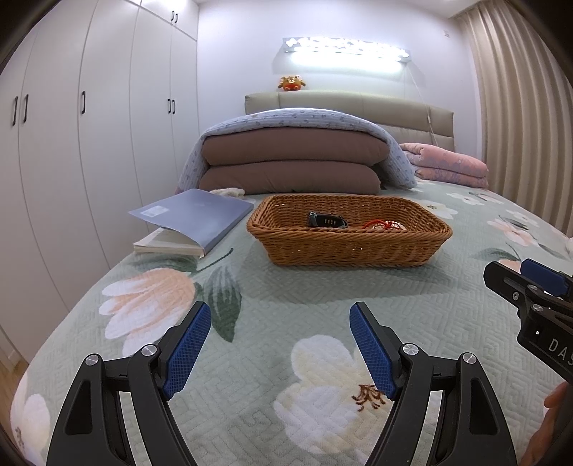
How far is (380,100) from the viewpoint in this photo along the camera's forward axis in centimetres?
138.8

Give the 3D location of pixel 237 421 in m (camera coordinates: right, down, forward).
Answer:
(-0.032, 0.126, 0.119)

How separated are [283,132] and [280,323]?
1.993 feet

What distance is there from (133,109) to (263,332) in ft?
4.817

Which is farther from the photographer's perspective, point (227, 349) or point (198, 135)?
point (198, 135)

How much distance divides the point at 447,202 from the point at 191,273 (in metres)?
0.811

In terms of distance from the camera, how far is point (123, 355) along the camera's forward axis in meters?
0.161

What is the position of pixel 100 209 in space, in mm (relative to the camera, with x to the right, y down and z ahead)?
(-925, -185, 833)

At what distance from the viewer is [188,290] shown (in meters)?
0.261

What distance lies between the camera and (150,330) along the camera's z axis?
0.196m

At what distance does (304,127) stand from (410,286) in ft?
1.945

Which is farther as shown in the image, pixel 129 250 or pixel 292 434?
pixel 129 250

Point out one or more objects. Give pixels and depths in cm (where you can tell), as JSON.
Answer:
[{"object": "rectangular woven wicker basket", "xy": [343, 247], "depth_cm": 26.9}, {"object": "white built-in wardrobe wall", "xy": [71, 143]}, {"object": "floral quilted green bedspread", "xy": [287, 304], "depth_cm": 23.7}, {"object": "blue-grey softcover book", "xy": [195, 218], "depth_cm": 40.3}]

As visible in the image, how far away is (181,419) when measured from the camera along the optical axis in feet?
0.373

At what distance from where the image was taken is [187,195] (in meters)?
0.504

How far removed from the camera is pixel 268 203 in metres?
0.369

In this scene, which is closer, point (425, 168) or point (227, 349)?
point (227, 349)

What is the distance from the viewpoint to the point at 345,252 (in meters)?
0.276
